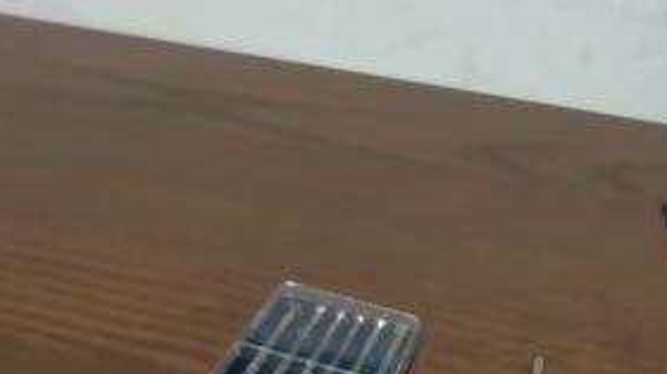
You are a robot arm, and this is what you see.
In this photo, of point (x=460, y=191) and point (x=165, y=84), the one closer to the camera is point (x=460, y=191).
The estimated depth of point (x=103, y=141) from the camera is five hundred twenty millimetres.
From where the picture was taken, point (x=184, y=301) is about three hundred eighty-five millimetres away.
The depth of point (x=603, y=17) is five hundred forty-nine millimetres.
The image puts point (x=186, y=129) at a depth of five hundred forty millimetres.
